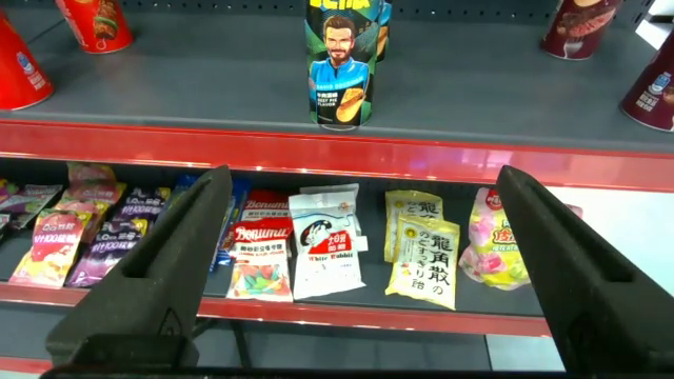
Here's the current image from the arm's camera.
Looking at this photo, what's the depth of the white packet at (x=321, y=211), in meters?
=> Looks like 0.749 meters.
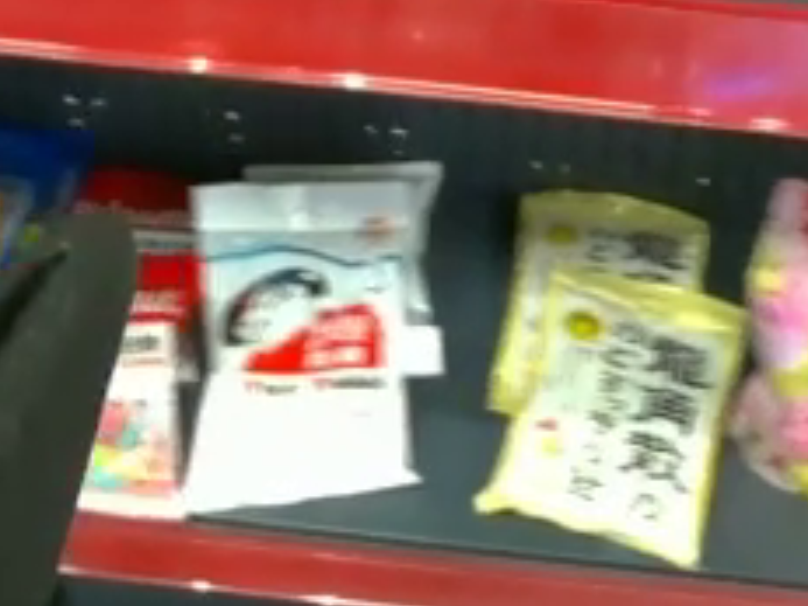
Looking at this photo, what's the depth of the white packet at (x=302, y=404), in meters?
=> Looks like 0.719 meters.
